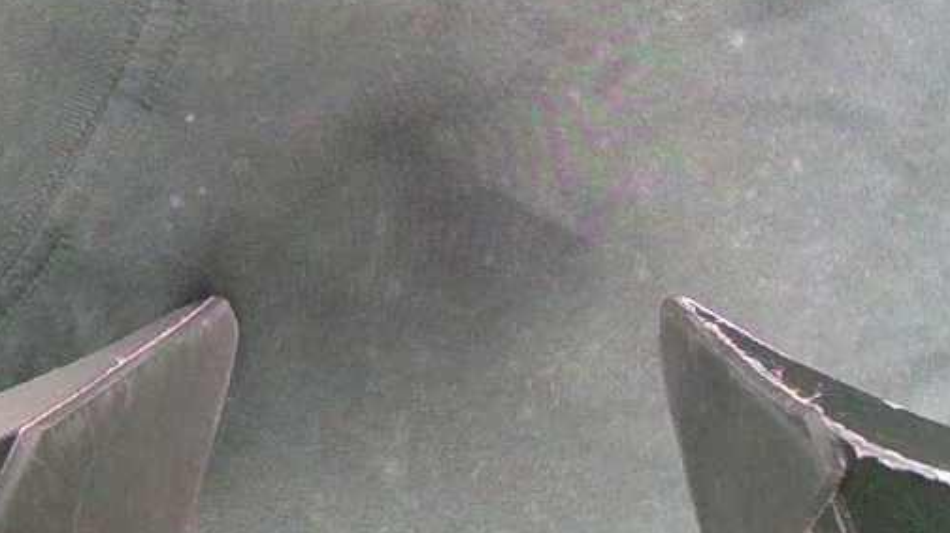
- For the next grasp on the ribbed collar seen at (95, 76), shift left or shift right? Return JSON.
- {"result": "left"}
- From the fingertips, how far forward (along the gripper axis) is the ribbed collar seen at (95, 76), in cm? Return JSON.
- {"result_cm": 2.5}
